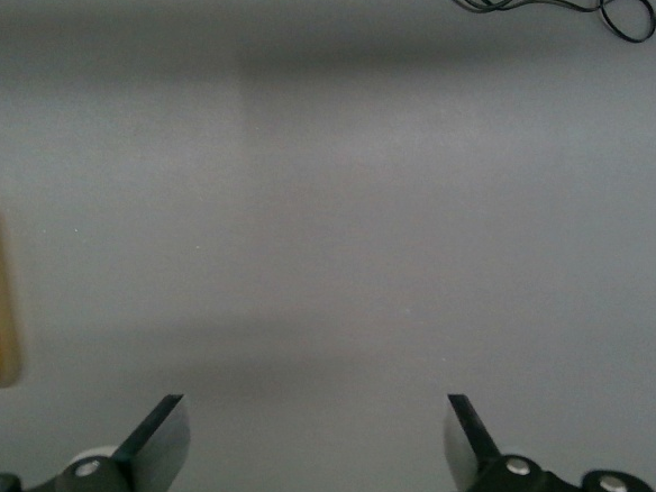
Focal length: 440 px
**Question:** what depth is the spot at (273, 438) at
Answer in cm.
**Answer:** Looks like 61.4 centimeters.

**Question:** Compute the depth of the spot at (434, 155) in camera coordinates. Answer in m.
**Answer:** It's roughly 0.560 meters from the lens.

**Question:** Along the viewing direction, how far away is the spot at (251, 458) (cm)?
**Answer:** About 61.9 centimeters.

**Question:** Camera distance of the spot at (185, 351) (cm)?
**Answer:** It's 60.1 centimeters away.

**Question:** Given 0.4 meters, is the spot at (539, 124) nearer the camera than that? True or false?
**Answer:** False.

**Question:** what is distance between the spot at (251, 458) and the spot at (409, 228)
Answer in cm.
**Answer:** The distance is about 39.8 centimeters.

